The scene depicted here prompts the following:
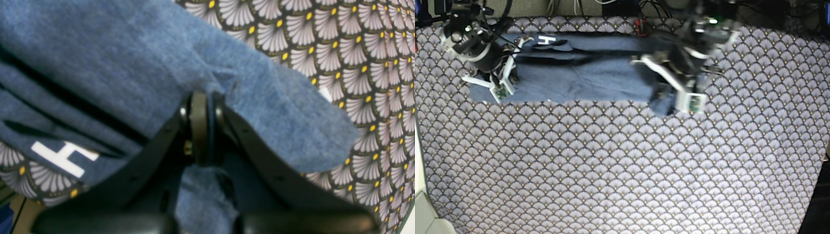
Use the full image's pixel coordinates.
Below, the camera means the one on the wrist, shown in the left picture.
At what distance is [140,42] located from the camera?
0.108 m

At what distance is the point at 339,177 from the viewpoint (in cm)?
17.8

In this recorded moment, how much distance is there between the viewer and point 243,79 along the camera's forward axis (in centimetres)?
12.5

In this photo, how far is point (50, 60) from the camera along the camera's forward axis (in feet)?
0.325

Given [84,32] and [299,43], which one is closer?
[84,32]

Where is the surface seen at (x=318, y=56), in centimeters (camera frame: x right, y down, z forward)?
(10.0, -5.5, 16.0)

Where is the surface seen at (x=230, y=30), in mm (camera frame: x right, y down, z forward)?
(18, -69, 143)

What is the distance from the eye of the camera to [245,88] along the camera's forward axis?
12.5 cm

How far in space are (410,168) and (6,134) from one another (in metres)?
0.364

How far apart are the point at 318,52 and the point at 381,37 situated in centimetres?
7.6

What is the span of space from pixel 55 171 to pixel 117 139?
0.181 feet

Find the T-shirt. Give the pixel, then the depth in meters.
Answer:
(129, 48), 0.107 meters

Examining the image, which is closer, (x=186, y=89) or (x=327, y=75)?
(x=186, y=89)

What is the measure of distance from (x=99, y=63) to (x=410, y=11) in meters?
0.294

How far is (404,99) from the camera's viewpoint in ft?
0.607

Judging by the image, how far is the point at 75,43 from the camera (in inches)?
4.03

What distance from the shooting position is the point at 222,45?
4.90 inches

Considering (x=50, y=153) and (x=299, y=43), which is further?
(x=299, y=43)
